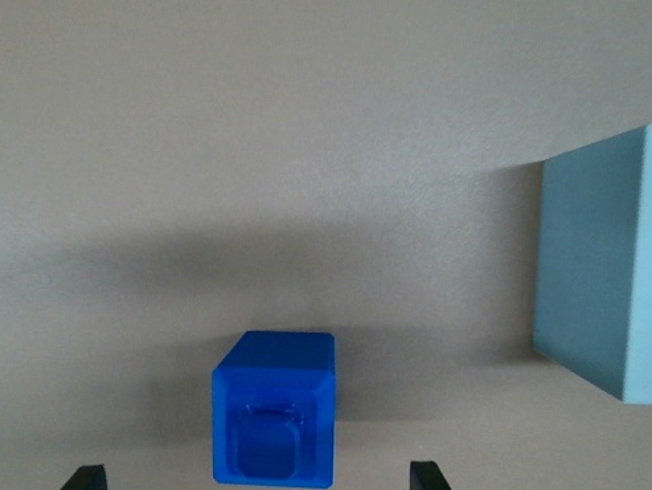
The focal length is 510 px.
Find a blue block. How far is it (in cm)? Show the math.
Pixel: (623, 317)
Endpoints: (622, 134), (622, 399)
Size in pixels = 399 - 134 = 265 px
True size ≈ 8.9 cm
Distance from the camera = focal length · true size / size in pixels = 510 · 8.9 / 265 = 17.1 cm
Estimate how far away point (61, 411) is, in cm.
26.9
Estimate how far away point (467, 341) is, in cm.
25.0
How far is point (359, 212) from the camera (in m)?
0.247
